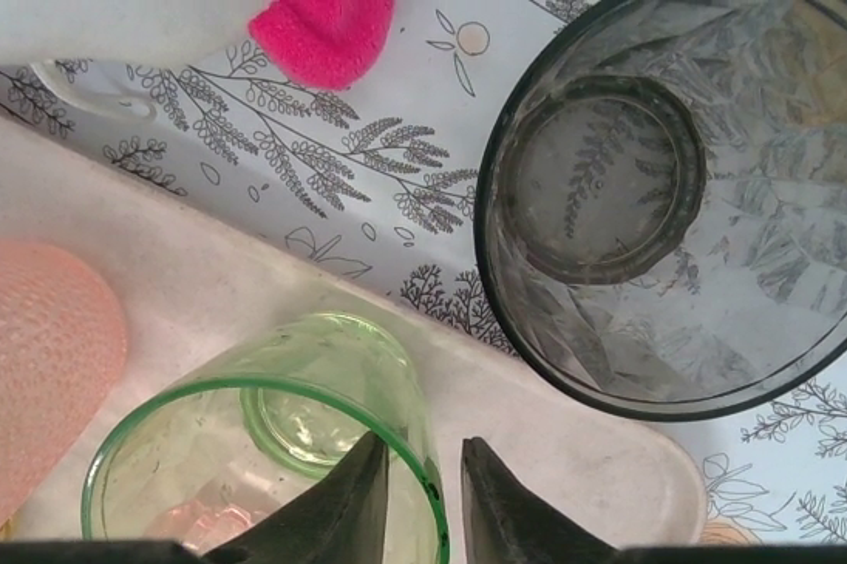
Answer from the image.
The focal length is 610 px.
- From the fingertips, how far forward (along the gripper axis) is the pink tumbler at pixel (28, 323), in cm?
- 1.4 cm
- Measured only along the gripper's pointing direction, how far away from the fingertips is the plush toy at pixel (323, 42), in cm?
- 5.8 cm
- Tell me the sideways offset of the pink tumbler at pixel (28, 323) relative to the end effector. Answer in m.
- left 0.090 m
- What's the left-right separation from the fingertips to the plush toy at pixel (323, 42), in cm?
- left 2.2 cm
